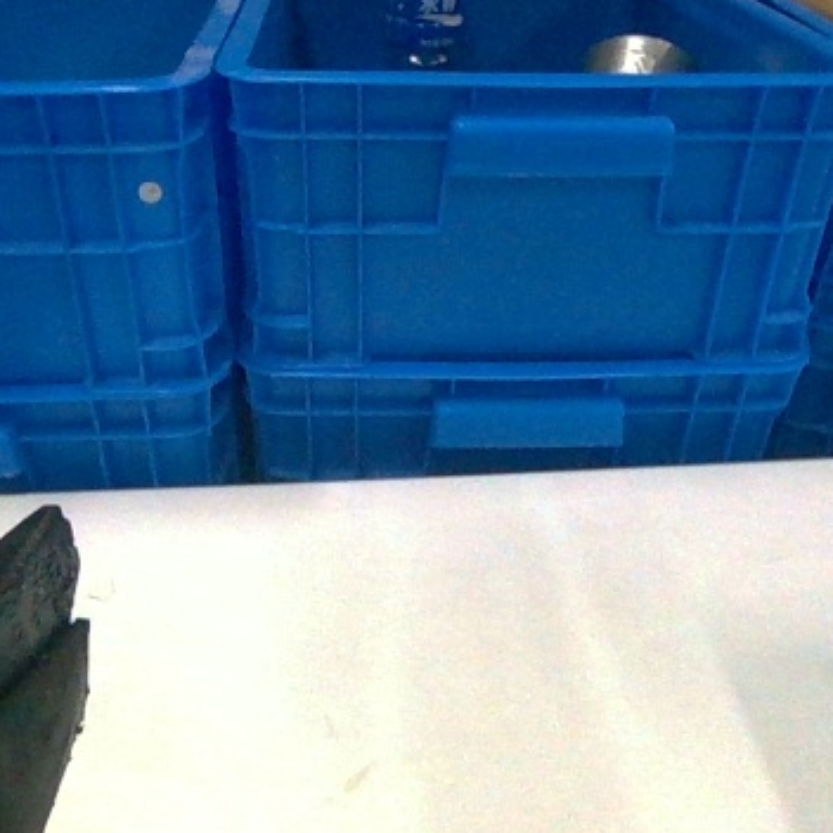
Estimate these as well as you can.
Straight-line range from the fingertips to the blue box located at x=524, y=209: 15 in.
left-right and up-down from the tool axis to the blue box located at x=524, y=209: 2 in right, then 5 in down.
